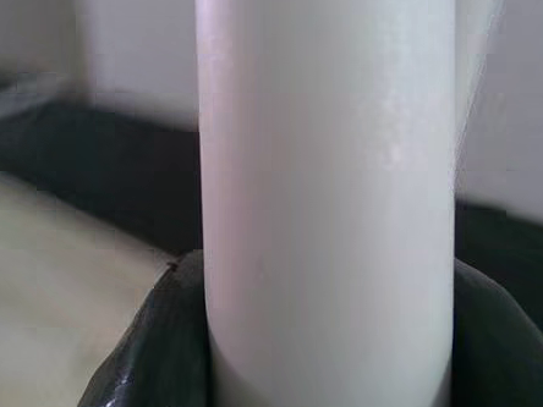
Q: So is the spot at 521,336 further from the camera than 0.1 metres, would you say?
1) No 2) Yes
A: 1
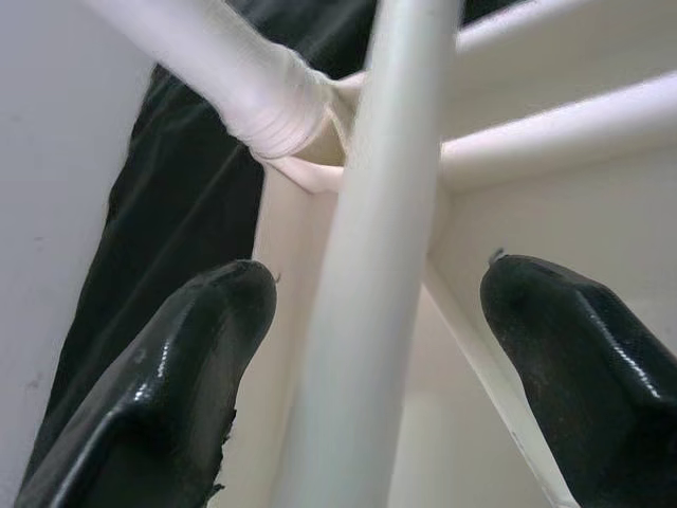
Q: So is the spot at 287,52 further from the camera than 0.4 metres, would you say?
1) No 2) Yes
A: 1
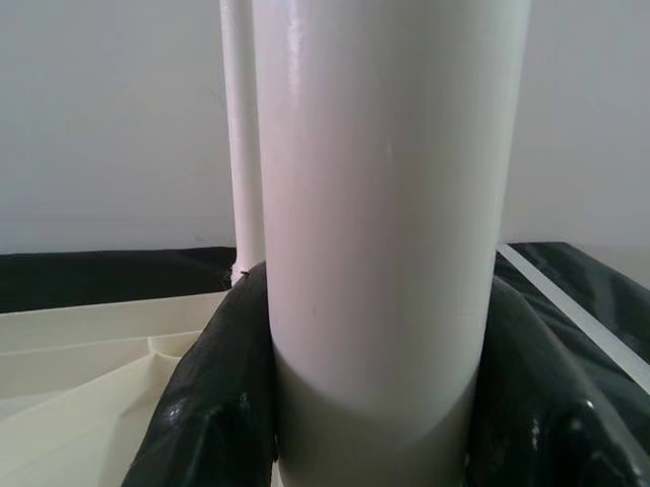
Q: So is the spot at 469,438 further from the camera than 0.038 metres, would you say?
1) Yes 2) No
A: 1
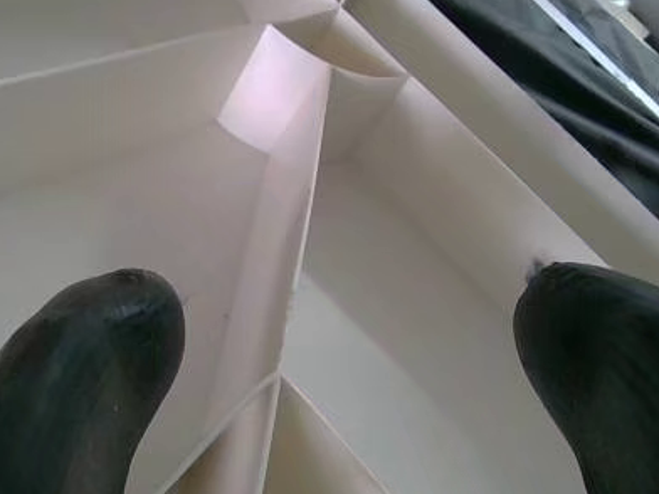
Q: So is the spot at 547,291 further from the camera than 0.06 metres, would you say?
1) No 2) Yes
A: 2
